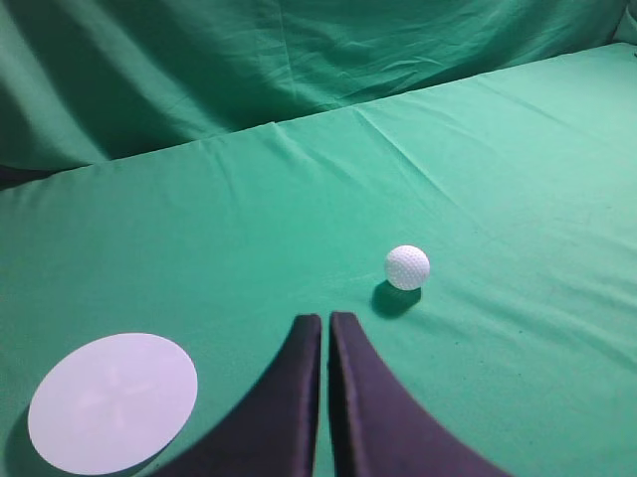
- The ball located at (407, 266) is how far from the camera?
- 38.8 cm
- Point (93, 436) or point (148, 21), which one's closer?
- point (93, 436)
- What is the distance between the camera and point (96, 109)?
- 56.1 cm
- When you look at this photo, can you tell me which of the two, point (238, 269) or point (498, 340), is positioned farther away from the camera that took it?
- point (238, 269)
